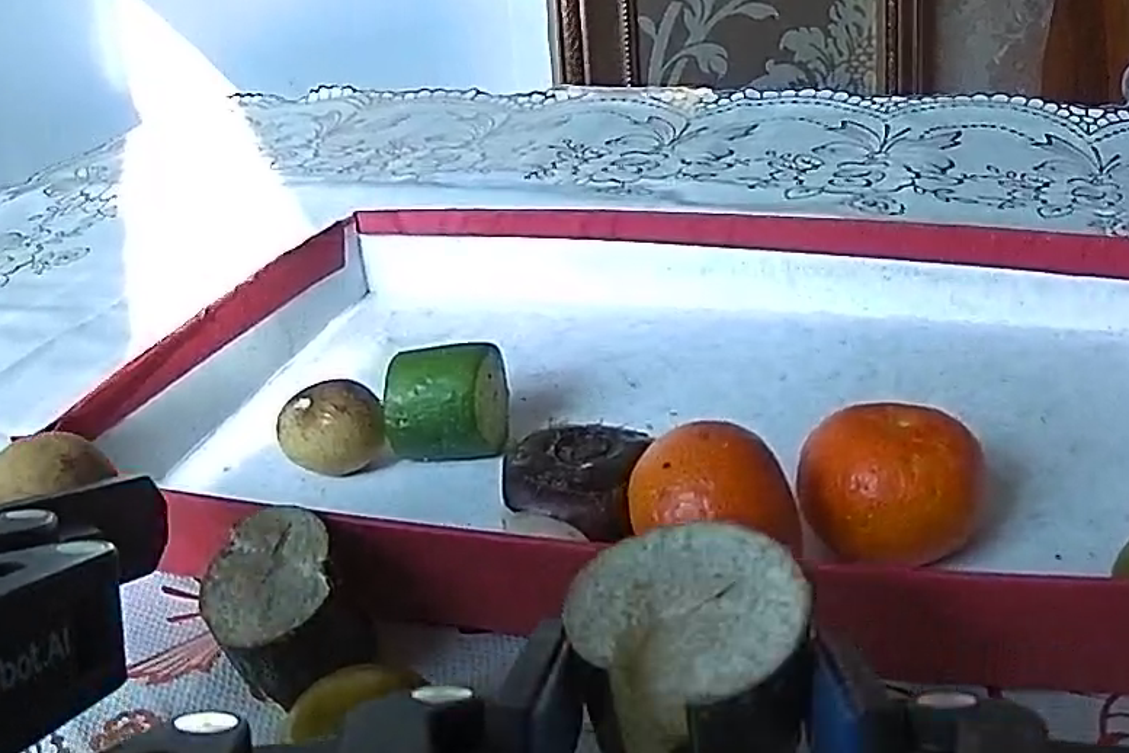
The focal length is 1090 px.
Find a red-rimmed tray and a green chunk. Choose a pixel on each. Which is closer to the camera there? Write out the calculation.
Red-rimmed tray: at (1115, 393), depth ≈ 31.9 cm
Green chunk: at (445, 393), depth ≈ 28.8 cm
Comparison: 28.8 < 31.9
Closer: green chunk
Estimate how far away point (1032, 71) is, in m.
1.25
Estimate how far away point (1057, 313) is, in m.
0.36
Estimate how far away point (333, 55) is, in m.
0.92
